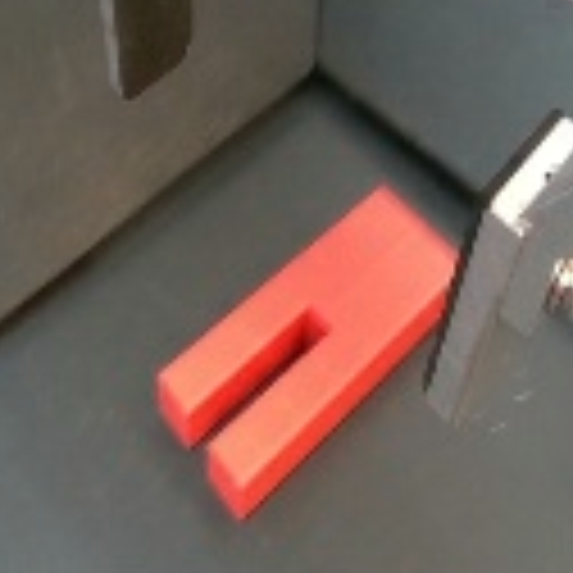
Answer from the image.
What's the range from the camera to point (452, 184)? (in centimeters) Depth: 29cm.
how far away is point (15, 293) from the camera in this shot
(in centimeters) Maybe 23cm.
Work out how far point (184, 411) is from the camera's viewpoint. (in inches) I'd estimate 8in.
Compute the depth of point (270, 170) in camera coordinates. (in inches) Approximately 11in.
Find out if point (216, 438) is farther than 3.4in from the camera yes
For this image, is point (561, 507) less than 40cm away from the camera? yes
